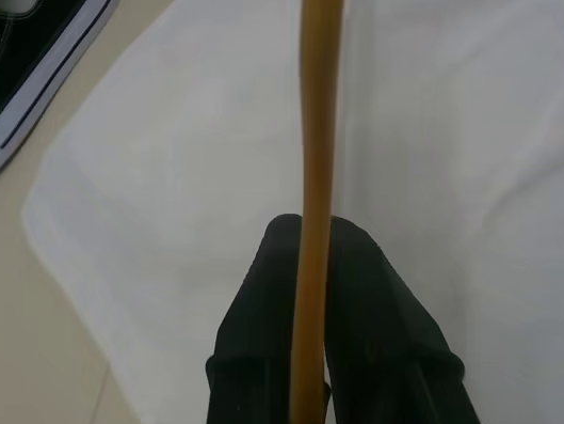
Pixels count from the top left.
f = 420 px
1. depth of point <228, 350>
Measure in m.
Estimated at 0.061 meters.
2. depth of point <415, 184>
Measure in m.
About 0.177 meters from the camera.
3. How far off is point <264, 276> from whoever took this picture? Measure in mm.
About 70 millimeters.
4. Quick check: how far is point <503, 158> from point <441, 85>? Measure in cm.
About 4.4 centimeters apart.
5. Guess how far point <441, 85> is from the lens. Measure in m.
Its depth is about 0.187 meters.
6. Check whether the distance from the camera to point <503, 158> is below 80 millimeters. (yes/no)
No
